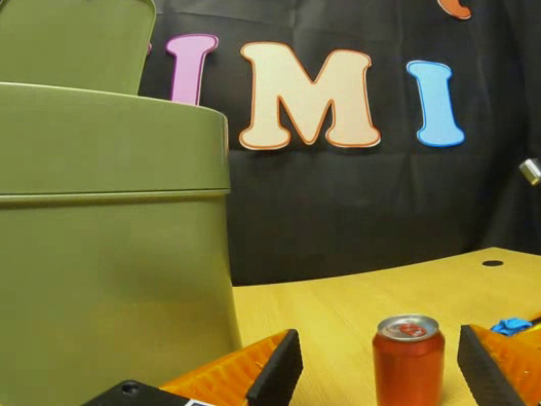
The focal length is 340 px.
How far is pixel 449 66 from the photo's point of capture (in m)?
0.791

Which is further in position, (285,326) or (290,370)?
(285,326)

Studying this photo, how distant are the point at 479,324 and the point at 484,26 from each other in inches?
41.30

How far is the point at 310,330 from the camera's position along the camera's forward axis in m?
0.439

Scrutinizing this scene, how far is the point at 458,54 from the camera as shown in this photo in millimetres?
801

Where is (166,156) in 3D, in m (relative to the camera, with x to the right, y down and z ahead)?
(-0.043, -0.020, 0.128)

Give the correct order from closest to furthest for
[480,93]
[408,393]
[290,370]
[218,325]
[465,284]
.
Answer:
[290,370] → [218,325] → [408,393] → [465,284] → [480,93]

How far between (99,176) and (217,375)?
0.090m

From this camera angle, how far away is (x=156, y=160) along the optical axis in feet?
0.412

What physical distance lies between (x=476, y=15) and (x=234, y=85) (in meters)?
0.883

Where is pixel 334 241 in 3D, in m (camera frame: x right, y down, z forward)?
(0.143, 0.099, 0.737)

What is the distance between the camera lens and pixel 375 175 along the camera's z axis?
0.747 metres

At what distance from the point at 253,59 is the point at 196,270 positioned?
2.254 feet

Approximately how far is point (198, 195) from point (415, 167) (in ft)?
2.444

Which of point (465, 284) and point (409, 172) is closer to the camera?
point (465, 284)

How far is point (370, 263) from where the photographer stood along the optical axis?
75.1cm

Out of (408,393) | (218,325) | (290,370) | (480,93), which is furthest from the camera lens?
(480,93)

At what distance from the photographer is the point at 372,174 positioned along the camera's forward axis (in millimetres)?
746

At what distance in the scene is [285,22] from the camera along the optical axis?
0.717m

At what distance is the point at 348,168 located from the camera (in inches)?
29.01

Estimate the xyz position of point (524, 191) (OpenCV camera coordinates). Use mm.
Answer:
(694, -30, 714)

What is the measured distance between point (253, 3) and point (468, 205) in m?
0.854

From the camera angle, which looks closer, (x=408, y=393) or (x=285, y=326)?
(x=408, y=393)
